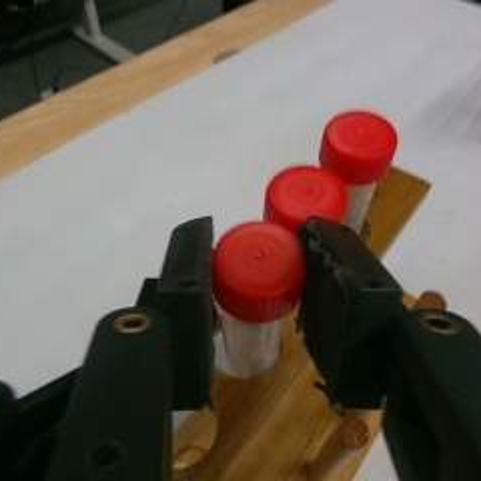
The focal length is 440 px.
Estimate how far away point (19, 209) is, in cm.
28.8
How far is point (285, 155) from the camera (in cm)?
32.2
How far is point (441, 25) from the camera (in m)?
0.46
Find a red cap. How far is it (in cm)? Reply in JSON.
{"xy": [257, 257], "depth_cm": 8.6}
